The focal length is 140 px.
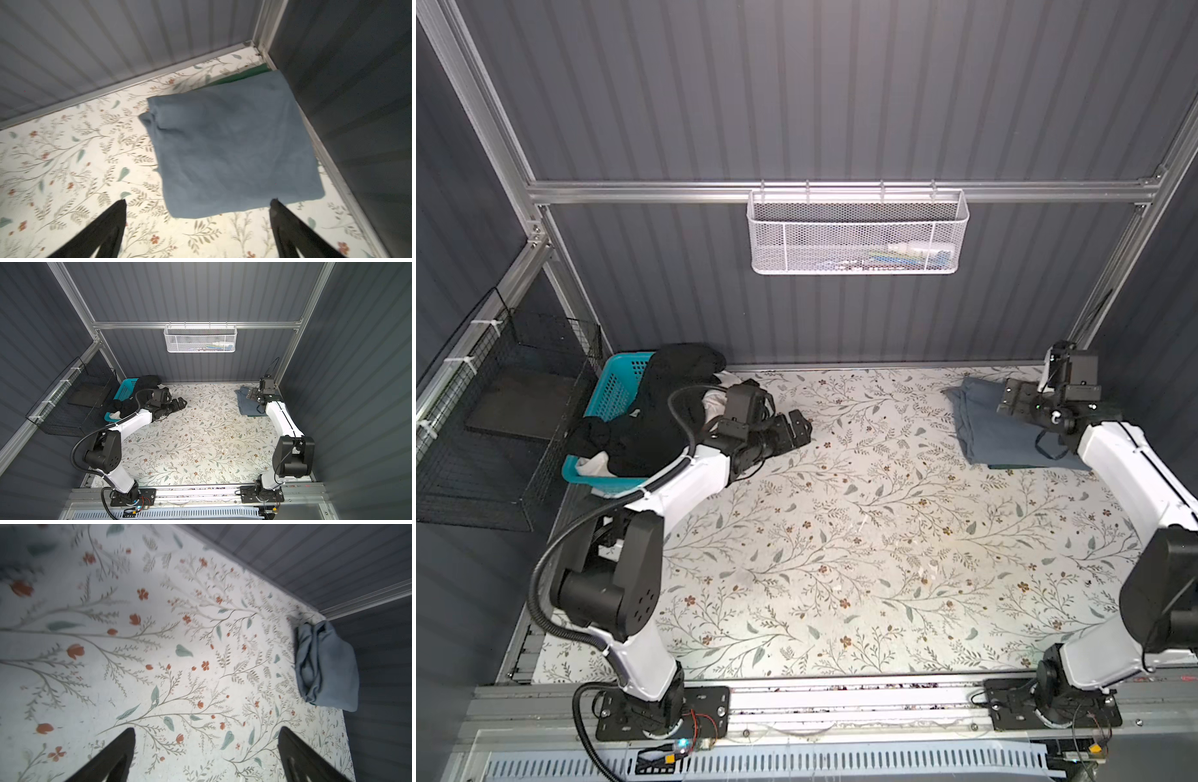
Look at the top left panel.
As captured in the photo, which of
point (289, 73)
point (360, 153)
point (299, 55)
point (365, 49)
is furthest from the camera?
point (289, 73)

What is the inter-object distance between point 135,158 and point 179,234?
164 mm

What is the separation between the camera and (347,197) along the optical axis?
28.9 centimetres

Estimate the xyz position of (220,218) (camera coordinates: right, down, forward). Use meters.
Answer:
(0.040, 0.157, 0.263)

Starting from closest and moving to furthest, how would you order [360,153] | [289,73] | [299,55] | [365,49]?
1. [365,49]
2. [360,153]
3. [299,55]
4. [289,73]

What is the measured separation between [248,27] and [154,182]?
0.427 metres

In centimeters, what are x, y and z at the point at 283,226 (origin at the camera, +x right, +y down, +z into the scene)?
(4.7, 5.2, 7.9)

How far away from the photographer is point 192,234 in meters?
0.259

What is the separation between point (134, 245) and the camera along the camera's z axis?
26.1 cm

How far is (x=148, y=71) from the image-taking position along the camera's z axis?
1.372 ft

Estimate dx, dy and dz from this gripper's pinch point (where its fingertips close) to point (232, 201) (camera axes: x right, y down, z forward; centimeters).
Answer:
(5.3, 5.7, 12.6)

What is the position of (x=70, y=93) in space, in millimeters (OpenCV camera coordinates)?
(-359, -84, 405)

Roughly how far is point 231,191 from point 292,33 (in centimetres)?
34.2

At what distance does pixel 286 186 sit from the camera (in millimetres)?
221

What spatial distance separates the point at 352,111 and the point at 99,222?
1.188ft

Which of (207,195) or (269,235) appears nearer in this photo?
(207,195)

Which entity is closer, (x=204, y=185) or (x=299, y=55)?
(x=204, y=185)

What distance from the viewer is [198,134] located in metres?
0.258

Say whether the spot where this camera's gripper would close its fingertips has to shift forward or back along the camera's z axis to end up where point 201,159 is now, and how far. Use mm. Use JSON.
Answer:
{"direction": "forward", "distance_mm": 149}

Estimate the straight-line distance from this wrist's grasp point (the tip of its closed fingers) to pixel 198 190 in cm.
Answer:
14.4

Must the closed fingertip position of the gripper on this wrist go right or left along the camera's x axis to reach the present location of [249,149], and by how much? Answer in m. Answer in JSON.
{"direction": "right", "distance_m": 0.087}

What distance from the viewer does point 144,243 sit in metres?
0.261

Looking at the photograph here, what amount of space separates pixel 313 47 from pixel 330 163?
0.754ft

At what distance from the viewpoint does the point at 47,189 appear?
312mm

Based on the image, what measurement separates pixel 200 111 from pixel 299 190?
19.6 cm

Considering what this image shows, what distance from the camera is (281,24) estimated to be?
34.5 cm
